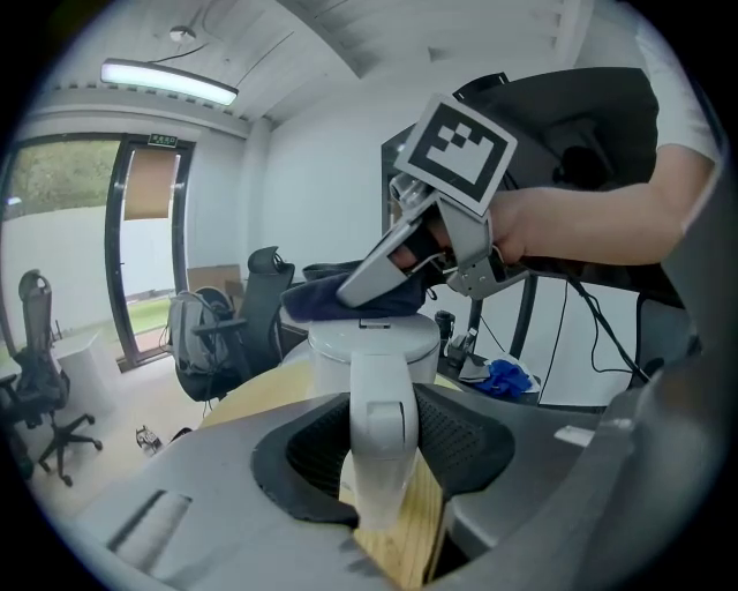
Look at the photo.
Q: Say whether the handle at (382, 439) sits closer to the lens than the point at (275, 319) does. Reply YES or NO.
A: YES.
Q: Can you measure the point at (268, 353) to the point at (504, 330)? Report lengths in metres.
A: 1.367
